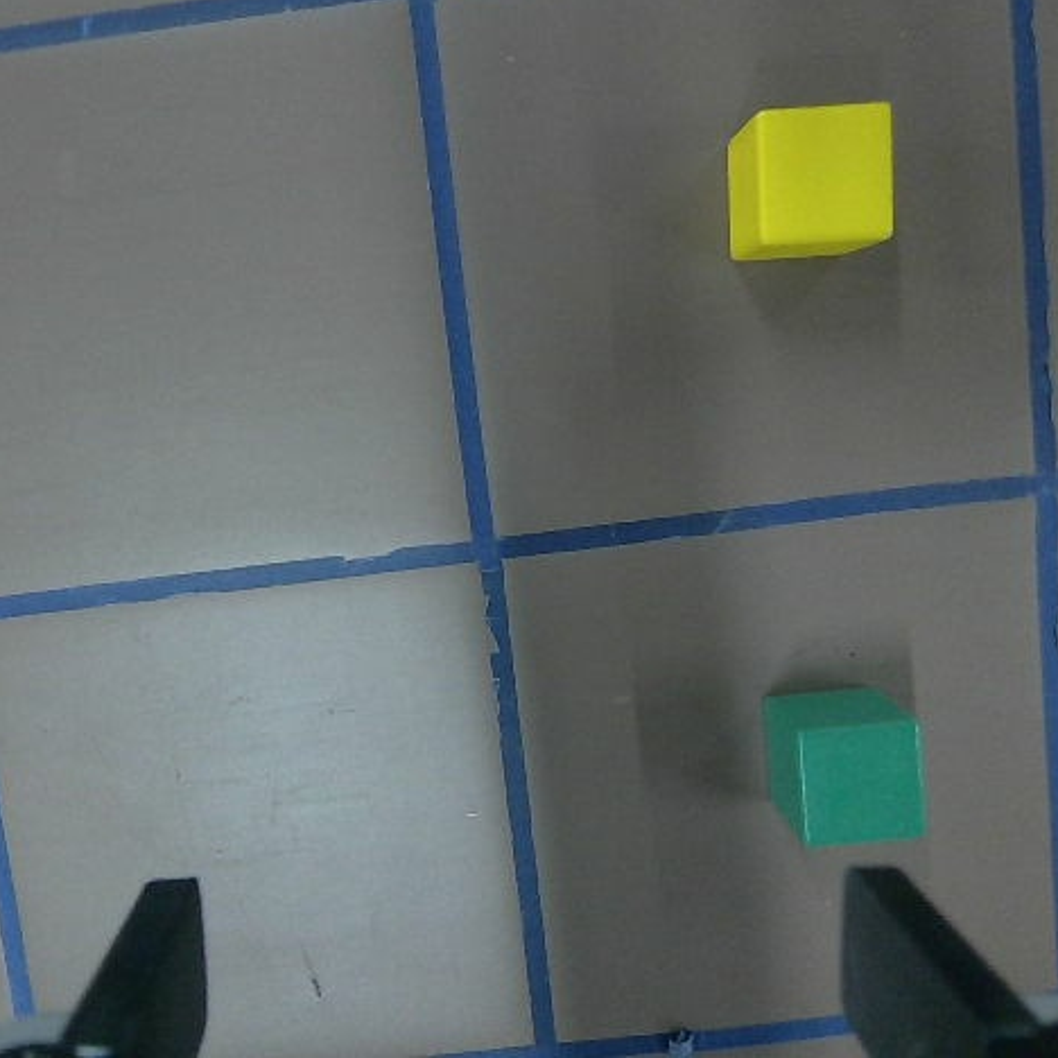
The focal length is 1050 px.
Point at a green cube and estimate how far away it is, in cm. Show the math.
Pixel: (846, 765)
Endpoints: (838, 689), (852, 843)
Size in pixels = sqrt((852 - 838)^2 + (843 - 689)^2) = 155 px
Physical size: about 6.4 cm
Depth = focal length * physical size / size in pixels = 1050 * 6.4 / 155 = 43.4 cm
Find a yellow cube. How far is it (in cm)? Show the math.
Pixel: (812, 170)
Endpoints: (729, 185), (892, 176)
Size in pixels = sqrt((892 - 729)^2 + (185 - 176)^2) = 163 px
Physical size: about 6.0 cm
Depth = focal length * physical size / size in pixels = 1050 * 6.0 / 163 = 38.7 cm
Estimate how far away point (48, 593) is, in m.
0.467
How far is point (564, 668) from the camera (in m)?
0.464
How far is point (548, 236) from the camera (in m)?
0.441
